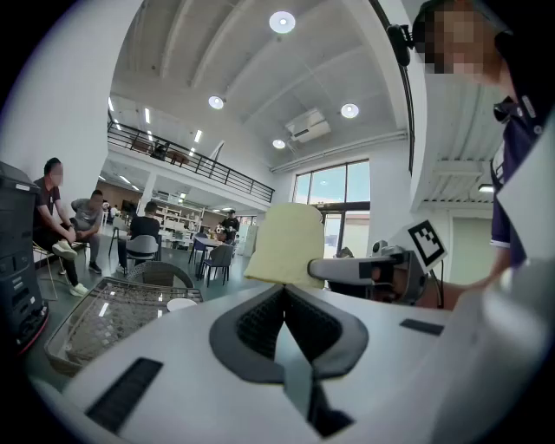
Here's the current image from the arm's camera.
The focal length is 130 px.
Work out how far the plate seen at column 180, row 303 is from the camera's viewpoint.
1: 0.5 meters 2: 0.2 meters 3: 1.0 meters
1: 0.5 meters

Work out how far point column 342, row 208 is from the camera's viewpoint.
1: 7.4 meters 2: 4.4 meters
2: 4.4 meters

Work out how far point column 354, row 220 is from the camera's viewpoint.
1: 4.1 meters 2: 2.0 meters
1: 4.1 meters

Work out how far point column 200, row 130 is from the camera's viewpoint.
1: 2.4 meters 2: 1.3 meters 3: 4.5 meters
3: 4.5 meters

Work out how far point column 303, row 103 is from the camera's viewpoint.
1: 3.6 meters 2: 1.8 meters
1: 3.6 meters

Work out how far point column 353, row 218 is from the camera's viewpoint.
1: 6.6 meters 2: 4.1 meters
2: 4.1 meters

